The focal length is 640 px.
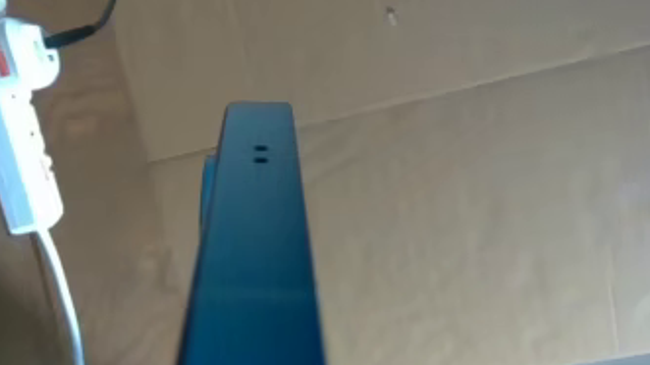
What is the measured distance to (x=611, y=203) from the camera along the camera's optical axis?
0.87 metres

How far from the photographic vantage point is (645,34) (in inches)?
33.00

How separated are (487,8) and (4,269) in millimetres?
656

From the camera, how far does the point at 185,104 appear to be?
0.88 meters

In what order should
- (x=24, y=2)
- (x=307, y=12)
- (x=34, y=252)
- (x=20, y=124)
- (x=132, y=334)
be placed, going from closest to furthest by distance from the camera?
(x=20, y=124), (x=34, y=252), (x=24, y=2), (x=132, y=334), (x=307, y=12)

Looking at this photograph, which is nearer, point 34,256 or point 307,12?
point 34,256

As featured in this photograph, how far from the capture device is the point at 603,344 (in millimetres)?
913

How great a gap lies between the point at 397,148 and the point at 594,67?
25.7 cm

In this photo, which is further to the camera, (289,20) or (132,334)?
(289,20)

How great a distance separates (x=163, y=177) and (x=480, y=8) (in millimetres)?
472

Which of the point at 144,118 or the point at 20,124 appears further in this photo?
the point at 144,118

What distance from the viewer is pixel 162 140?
0.89 metres

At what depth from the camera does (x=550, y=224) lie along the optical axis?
883mm

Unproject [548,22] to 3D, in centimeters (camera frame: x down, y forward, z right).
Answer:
(-19.7, 84.1, 27.3)

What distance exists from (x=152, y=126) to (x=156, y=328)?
0.29m

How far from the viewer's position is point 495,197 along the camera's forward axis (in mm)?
880

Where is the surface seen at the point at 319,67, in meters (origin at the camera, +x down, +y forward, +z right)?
(-0.151, 0.863, -0.011)

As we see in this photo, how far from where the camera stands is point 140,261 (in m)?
0.75

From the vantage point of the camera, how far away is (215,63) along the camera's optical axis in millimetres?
866

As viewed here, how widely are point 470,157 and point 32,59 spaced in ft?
1.95

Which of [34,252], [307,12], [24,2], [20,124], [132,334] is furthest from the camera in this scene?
[307,12]

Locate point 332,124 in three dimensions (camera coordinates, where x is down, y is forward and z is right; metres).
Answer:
(-0.077, 0.874, 0.007)

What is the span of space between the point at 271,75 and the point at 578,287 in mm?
502
